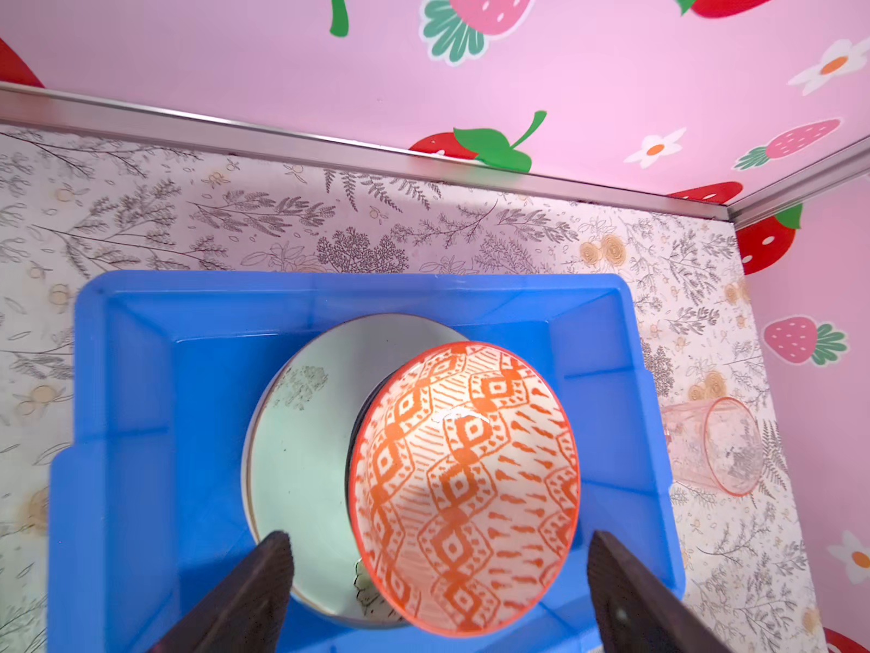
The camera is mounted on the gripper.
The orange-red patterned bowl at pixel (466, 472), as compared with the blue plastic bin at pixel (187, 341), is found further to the right in the image.
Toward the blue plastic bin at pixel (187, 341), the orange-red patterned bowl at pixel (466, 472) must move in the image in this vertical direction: up.
